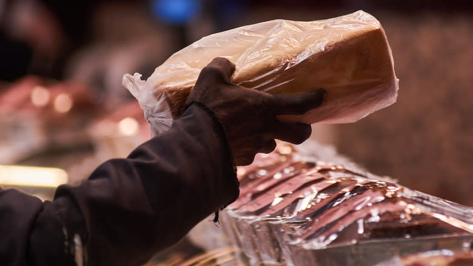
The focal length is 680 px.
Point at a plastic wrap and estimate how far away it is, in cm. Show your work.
Pixel: (283, 67)
Opposite edges: (123, 81), (392, 59)
Apparent span = √((392 − 123)² + (81 − 59)²) = 270 px
True span ≈ 29.0 cm
Depth = focal length × true span ÷ apparent span = 680 × 29.0 ÷ 270 = 73.0 cm
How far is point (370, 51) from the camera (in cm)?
73.0
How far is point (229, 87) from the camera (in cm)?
69.0
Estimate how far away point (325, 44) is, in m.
0.721
